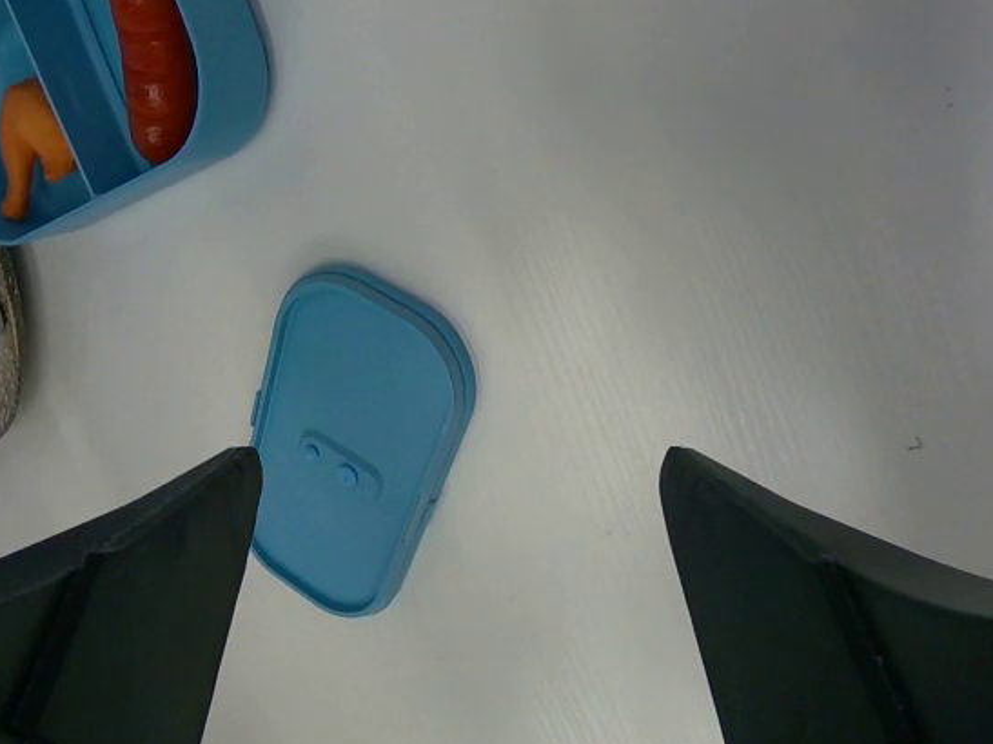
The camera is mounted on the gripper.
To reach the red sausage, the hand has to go left.
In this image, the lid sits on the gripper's left.
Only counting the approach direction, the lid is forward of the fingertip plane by 111 millimeters.
